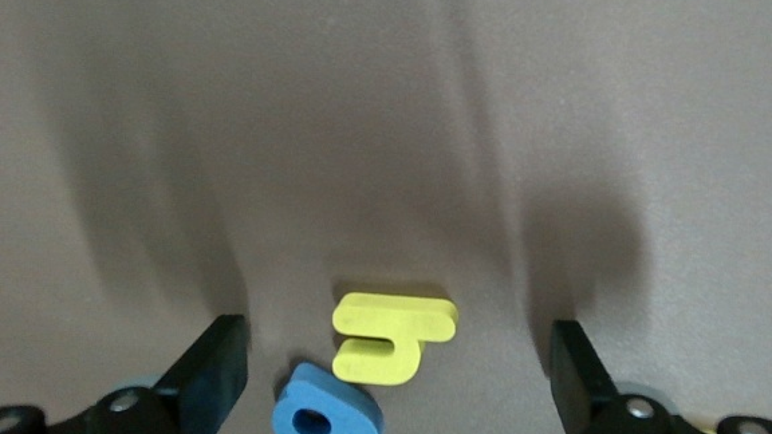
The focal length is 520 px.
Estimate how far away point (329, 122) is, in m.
0.138
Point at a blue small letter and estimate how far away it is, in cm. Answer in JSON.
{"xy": [329, 427], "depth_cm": 15.2}
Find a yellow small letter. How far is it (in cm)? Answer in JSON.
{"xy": [379, 363], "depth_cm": 14.2}
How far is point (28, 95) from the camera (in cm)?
14.4
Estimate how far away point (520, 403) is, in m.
0.149
